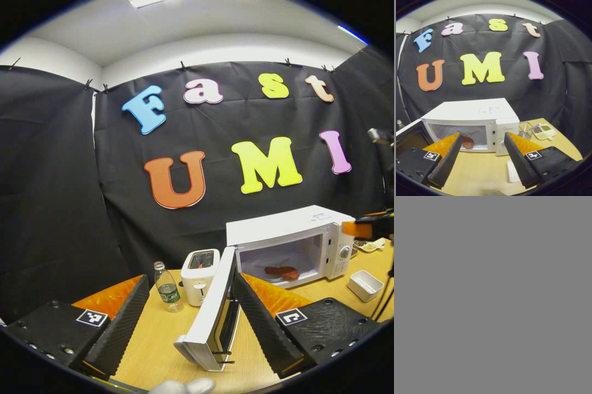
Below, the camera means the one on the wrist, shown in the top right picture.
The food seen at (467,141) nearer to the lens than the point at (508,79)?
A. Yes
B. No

A

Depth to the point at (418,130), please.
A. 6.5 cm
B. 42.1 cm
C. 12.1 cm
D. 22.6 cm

D

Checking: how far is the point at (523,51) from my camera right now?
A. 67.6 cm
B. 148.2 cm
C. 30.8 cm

A

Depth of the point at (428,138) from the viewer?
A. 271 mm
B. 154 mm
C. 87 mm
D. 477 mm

A

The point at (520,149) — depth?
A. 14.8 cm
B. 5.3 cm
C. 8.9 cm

C

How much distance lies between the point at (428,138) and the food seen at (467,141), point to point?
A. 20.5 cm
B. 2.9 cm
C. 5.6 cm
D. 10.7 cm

A

